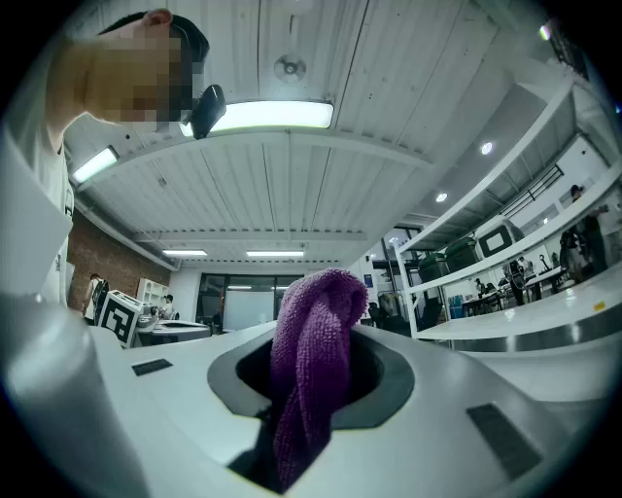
Q1. Give me the range from the camera to the surface at (276, 304).
1: 9.60 m
2: 2.03 m
3: 4.42 m
A1. 3

Q2. Give me the range from the camera to the surface at (239, 166).
1: 6.88 m
2: 1.58 m
3: 14.36 m
4: 3.30 m
A2. 2

Q3. Give me the range from the camera to the surface at (274, 195).
1: 8.38 m
2: 16.76 m
3: 2.09 m
4: 4.19 m
A3. 3

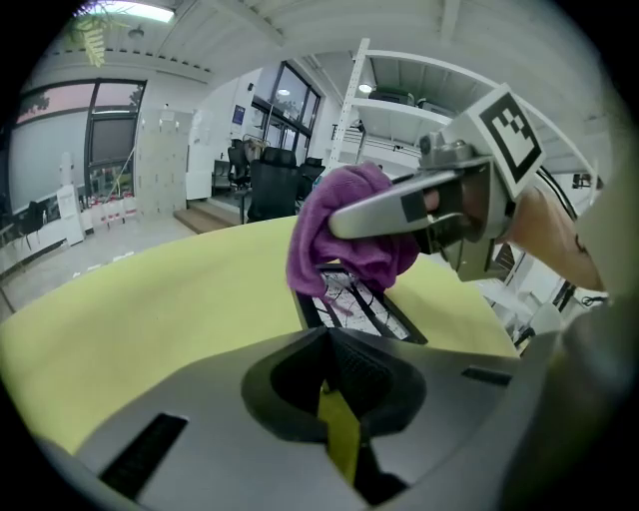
Q4. Give me the range from the camera to the surface at (217, 331).
1: 0.11 m
2: 0.07 m
A4. 1

Q5. Give me the range from the camera to the surface at (268, 178).
1: 1.34 m
2: 2.26 m
3: 3.83 m
A5. 1

Q6. Give me the range from the camera to the surface at (217, 251).
1: 0.12 m
2: 0.22 m
A6. 2

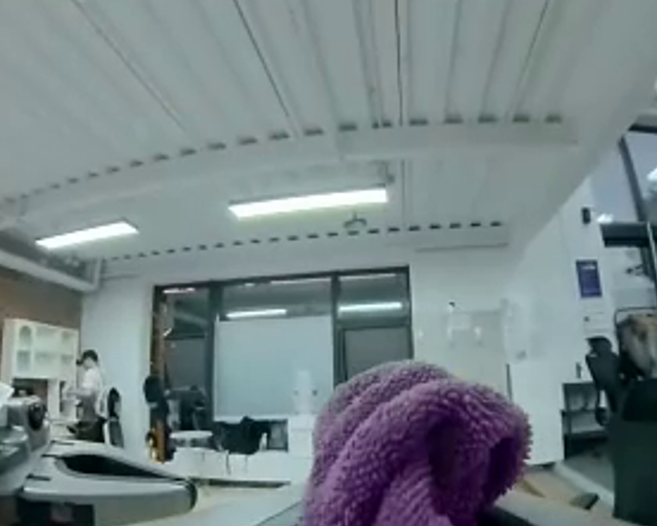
Q7. Give me the range from the camera to the surface at (179, 489).
1: 0.20 m
2: 0.33 m
A7. 1

Q8. Give me the range from the camera to the surface at (341, 289).
1: 4.51 m
2: 2.64 m
A8. 1

Q9. Give me the range from the camera to the surface at (339, 315).
1: 2.14 m
2: 1.04 m
3: 4.40 m
A9. 3

